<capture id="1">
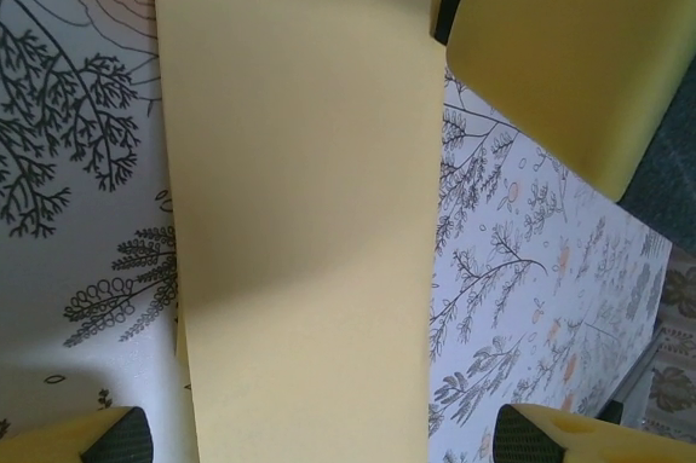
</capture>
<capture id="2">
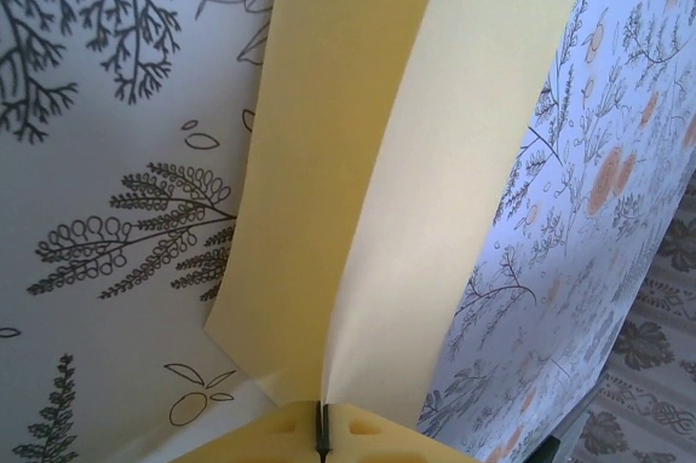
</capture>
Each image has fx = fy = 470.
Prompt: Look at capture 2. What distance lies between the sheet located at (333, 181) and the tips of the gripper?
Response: approx. 48 millimeters

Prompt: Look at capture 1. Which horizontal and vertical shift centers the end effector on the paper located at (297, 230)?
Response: 6 millimeters to the left, then 25 millimeters up

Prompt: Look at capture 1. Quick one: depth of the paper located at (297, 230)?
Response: approx. 120 millimeters

